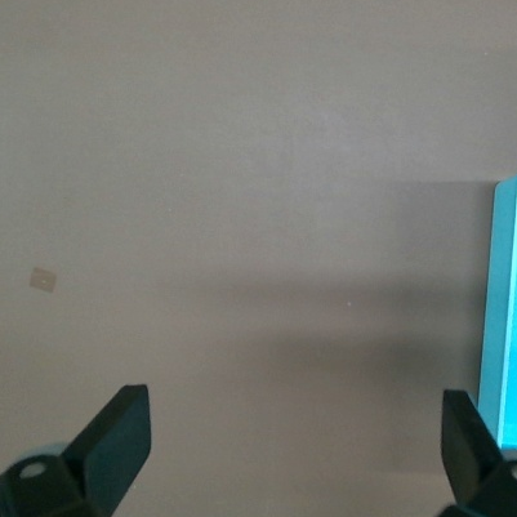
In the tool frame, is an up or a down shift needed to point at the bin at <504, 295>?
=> down
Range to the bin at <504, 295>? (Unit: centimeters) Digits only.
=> 47.8
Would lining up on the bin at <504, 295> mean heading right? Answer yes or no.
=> yes
